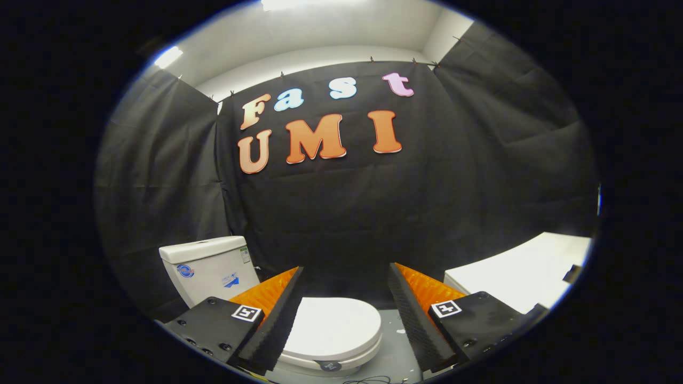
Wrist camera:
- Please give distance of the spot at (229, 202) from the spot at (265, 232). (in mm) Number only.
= 448
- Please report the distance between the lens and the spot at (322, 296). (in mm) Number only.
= 1095
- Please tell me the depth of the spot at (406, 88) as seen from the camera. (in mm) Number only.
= 957
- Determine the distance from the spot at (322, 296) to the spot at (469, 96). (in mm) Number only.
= 1947
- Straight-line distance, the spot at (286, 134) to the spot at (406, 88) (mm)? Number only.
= 958
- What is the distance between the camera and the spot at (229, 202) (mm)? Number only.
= 1211
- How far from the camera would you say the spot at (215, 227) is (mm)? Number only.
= 1060
